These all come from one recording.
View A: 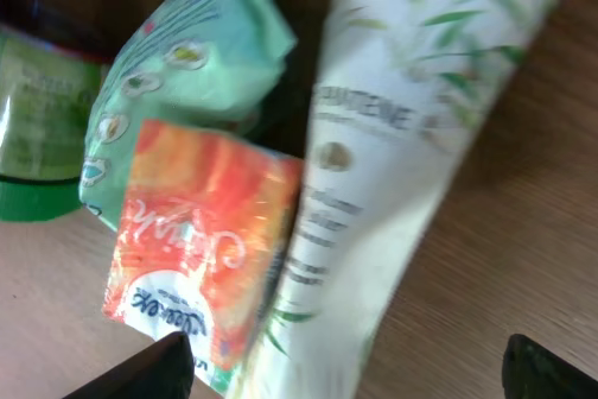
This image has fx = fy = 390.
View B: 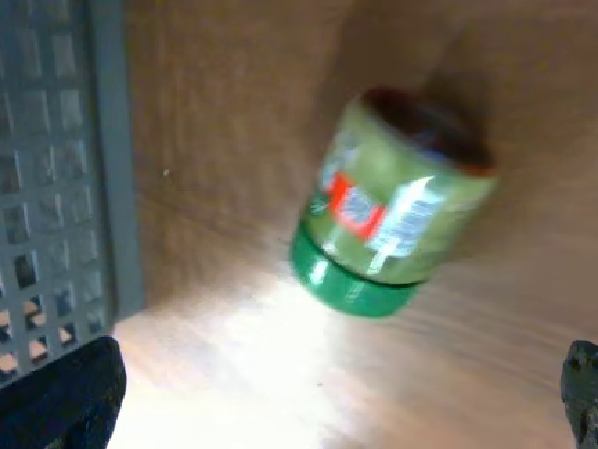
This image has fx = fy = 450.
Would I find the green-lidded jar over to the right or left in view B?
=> right
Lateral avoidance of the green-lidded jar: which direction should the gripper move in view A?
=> right
